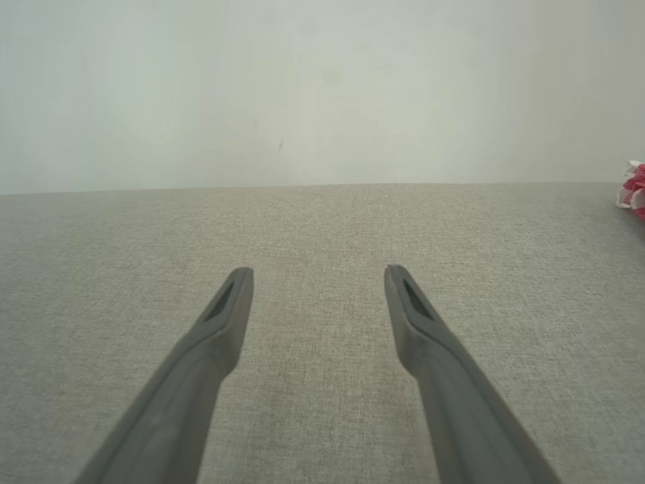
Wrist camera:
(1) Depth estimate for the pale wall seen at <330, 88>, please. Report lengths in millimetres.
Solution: That's 457 millimetres.
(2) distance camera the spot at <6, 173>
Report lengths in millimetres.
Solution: It's 578 millimetres away.
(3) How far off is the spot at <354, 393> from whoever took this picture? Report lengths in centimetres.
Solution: Looks like 14.2 centimetres.
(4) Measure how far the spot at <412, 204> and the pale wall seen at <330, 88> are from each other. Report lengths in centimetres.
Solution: It's about 24.2 centimetres.
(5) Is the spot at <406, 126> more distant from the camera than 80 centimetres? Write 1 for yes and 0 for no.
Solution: 0
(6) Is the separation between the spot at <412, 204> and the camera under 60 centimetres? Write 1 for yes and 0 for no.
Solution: 1
